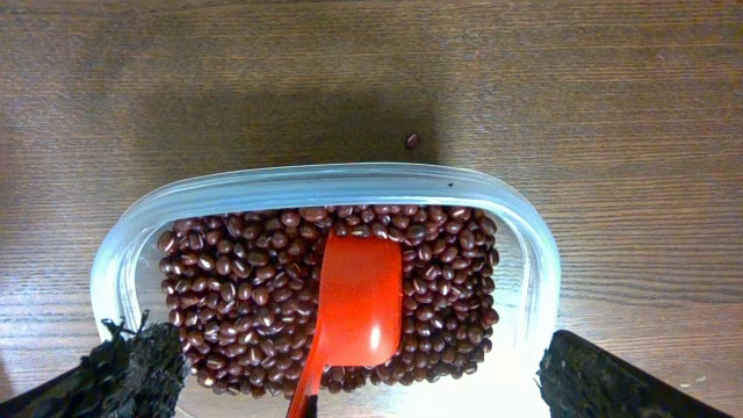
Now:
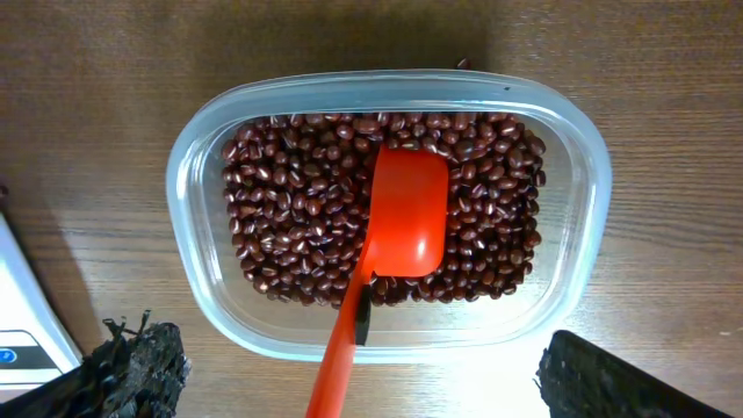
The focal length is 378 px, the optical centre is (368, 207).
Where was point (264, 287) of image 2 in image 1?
[209, 381]
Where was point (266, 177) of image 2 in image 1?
[208, 266]
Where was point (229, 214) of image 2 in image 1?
[168, 306]
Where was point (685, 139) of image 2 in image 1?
[628, 204]
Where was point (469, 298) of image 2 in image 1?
[430, 379]
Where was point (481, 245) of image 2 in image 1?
[439, 325]
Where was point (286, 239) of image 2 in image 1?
[232, 331]
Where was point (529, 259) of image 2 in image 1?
[489, 336]
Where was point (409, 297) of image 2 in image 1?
[367, 381]
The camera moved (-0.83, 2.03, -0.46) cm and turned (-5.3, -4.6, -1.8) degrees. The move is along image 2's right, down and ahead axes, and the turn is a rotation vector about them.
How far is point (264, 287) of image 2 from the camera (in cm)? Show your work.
In image 1: (209, 381)
Lens distortion: small
With the camera's turn undone = (209, 381) rotated by (5.3, 4.6, 1.8) degrees = (244, 332)
Parallax in y = 332 - 287 = 45 px
Pixels from centre = 332 - 207 = 125 px
Depth = (focal length × move down - pixels from centre × move ahead) / parallax = (378 × 2.03 - 125 × (-0.46)) / 45 = (767.34 - (-57.5)) / 45 = 824.84 / 45 = 18.3 cm
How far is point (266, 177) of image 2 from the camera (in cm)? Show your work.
In image 1: (208, 266)
Lens distortion: small
With the camera's turn undone = (208, 266) rotated by (5.3, 4.6, 1.8) degrees = (243, 225)
Parallax in y = 225 - 177 = 48 px
Pixels from centre = 225 - 207 = 18 px
Depth = (focal length × move down - pixels from centre × move ahead) / parallax = (378 × 2.03 - 18 × (-0.46)) / 48 = (767.34 - (-8.28)) / 48 = 775.62 / 48 = 16.2 cm
